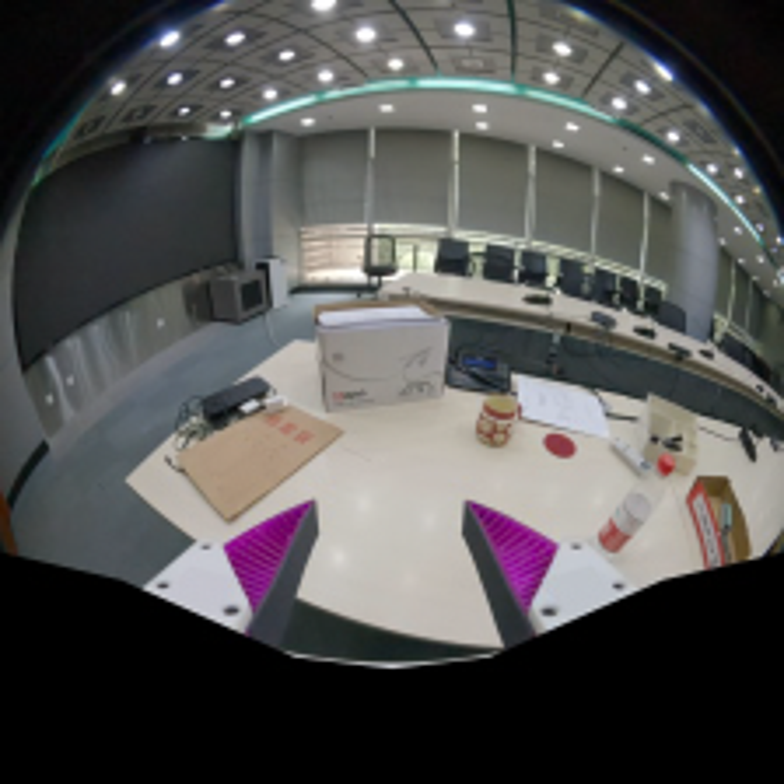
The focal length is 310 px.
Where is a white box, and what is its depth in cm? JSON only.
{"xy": [379, 351], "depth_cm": 71.0}
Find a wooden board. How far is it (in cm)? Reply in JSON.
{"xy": [257, 456], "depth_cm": 60.1}
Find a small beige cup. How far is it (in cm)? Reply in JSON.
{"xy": [498, 421], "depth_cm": 62.8}
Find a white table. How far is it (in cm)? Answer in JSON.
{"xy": [386, 474], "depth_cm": 58.5}
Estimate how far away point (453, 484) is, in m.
0.566
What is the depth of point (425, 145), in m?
3.729
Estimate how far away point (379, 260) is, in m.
4.789
